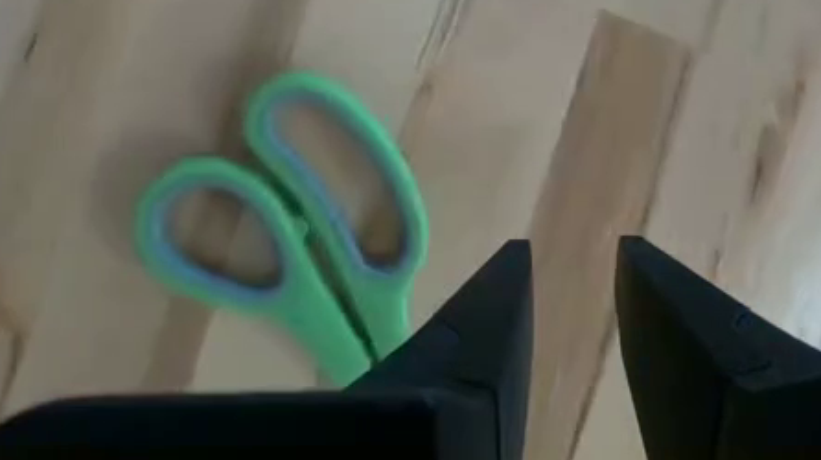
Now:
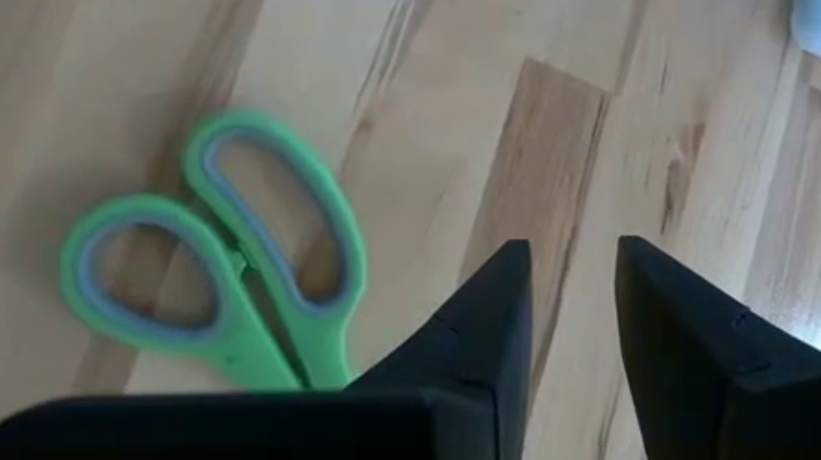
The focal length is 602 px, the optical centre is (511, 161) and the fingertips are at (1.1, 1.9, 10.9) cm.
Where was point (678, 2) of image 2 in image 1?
out of view
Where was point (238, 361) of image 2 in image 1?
[303, 322]
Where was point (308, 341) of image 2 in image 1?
[370, 305]
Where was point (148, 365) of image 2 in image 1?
[220, 322]
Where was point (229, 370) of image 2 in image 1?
[295, 330]
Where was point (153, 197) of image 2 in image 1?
[219, 162]
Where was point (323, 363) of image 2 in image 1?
[385, 327]
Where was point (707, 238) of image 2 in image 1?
[803, 210]
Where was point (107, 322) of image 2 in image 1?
[181, 282]
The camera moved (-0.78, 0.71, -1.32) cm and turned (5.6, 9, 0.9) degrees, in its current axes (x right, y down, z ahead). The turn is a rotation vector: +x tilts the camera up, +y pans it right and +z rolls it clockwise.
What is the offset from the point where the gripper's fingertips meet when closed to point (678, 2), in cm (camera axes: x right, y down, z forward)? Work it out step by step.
Match in image 1: out of view, so can't triangulate
Depth ~ 24.2 cm
Right of the camera = (x - centre x) * depth / focal length = (678 - 511) * 24.2 / 602 = 6.7 cm
Down from the camera = (y - centre y) * depth / focal length = (2 - 161) * 24.2 / 602 = -6.4 cm
Offset = (right, down, depth) - fingertips = (6.7, -6.4, 24.2) - (1.1, 1.9, 10.9) = (5.6, -8.3, 13.3) cm
Between the fingers? no
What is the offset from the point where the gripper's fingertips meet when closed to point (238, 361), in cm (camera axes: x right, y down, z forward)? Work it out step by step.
Match in image 1: (303, 322)
Lens distortion: small
Without the rotation = (303, 322) rotated by (-5.6, -9, -0.9) degrees = (184, 406)
Disparity in x = 184 - 238 = -54 px
Pixels from centre = 184 - 511 = -327 px
Depth = (focal length * move right - pixels from centre * move ahead) / disparity = (602 * (-0.78) - (-327) * (-1.32)) / (-54) = (-469.56 - 431.64) / (-54) = -901.2 / (-54) = 16.7 cm
Right of the camera = (x - centre x) * depth / focal length = (238 - 511) * 16.7 / 602 = -7.6 cm
Down from the camera = (y - centre y) * depth / focal length = (361 - 161) * 16.7 / 602 = 5.5 cm
Offset = (right, down, depth) - fingertips = (-7.6, 5.5, 16.7) - (1.1, 1.9, 10.9) = (-8.7, 3.6, 5.8) cm
Between the fingers? no
